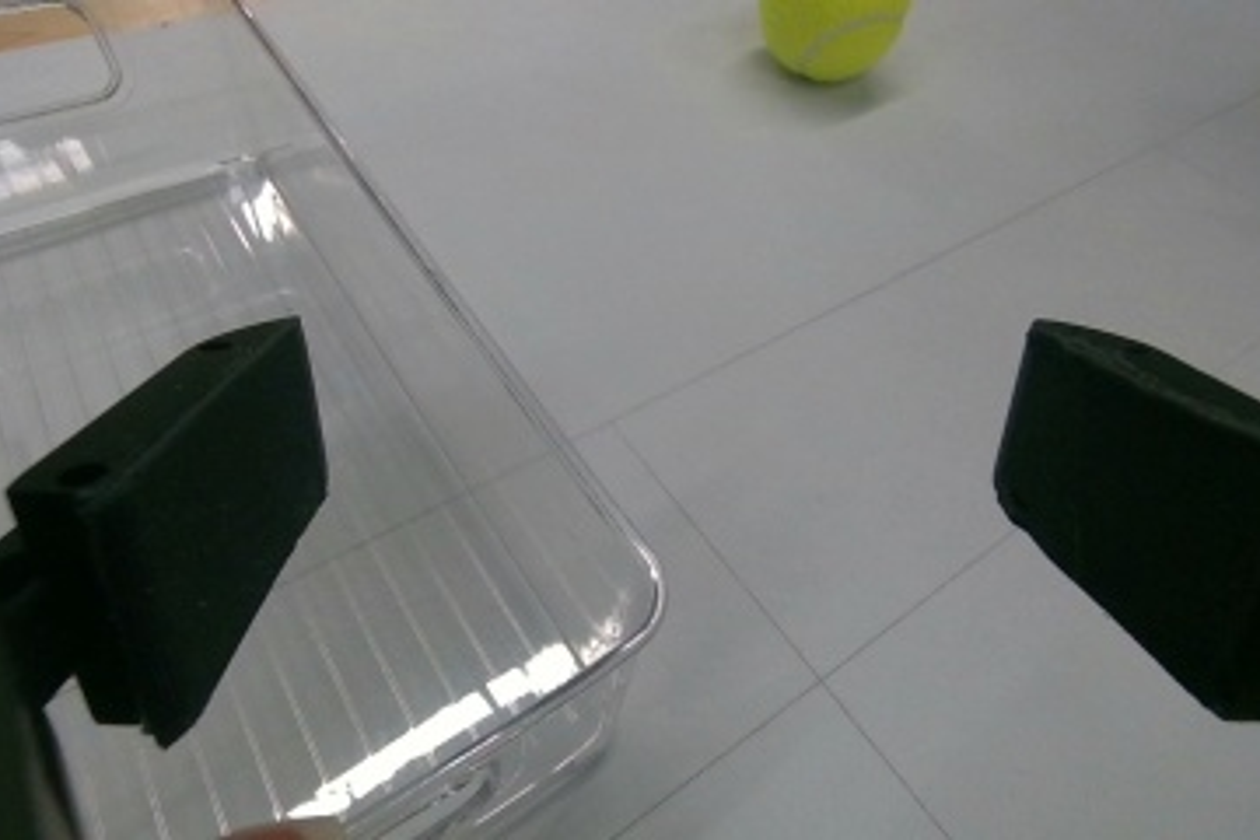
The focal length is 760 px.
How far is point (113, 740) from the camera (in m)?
0.163
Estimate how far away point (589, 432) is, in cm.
22.5
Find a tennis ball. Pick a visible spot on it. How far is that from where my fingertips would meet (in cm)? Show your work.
Where the fingertips would meet: at (646, 387), depth ~ 10.8 cm
Tennis ball: at (831, 47), depth ~ 32.6 cm
Ahead = object depth - fingertip depth = 32.6 - 10.8 = 21.8 cm
Right of the fingertips ~ 9.0 cm
Down from the fingertips ~ -15.7 cm
Distance = sqrt(ahead**2 + right**2 + down**2) = sqrt(21.8**2 + 9.0**2 + (-15.7)**2) = 28.3 cm
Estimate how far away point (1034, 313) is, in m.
0.275
